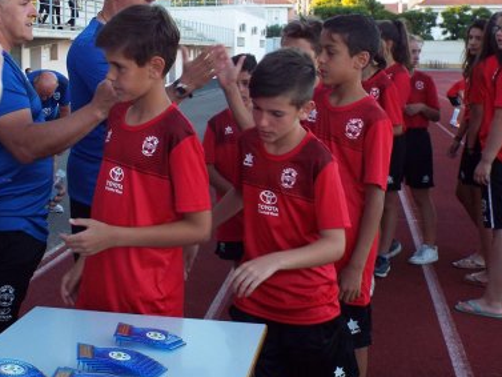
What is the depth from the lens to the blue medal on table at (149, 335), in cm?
209.0
